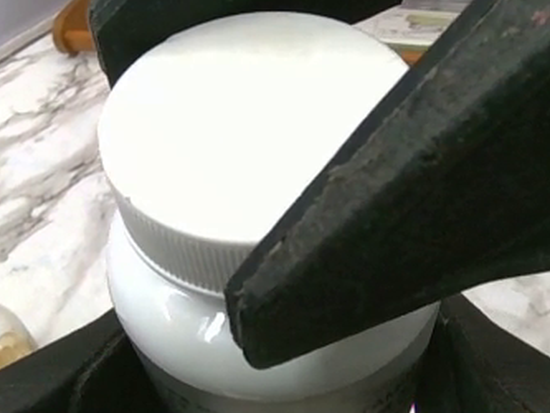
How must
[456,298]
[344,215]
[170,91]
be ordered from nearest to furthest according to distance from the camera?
[344,215] < [170,91] < [456,298]

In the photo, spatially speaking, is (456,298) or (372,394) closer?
(372,394)

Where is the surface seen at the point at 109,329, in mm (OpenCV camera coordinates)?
(-27, 20, 107)

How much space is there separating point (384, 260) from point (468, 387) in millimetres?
43

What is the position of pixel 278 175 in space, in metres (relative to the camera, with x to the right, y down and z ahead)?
(0.000, -0.003, 0.069)

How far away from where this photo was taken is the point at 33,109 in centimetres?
62.8

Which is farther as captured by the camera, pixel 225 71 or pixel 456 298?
pixel 456 298

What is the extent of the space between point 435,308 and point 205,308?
37mm

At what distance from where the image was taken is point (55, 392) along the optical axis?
82 mm

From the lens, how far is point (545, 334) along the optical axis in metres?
0.398

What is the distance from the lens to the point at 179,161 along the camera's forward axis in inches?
2.82

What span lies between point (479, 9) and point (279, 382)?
0.052 meters

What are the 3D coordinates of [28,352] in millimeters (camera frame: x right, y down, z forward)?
(-140, 84, 382)

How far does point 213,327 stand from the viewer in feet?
0.266

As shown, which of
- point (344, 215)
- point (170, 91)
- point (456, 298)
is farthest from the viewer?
point (456, 298)

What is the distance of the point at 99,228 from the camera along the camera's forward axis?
509 millimetres

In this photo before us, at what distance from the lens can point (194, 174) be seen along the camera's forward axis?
0.070 meters

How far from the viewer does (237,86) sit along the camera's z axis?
0.078 meters

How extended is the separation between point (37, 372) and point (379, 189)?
60mm

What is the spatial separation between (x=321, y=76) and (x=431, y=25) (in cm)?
54.4

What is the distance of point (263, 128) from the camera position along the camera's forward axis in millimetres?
73

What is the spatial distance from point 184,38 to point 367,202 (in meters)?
0.044
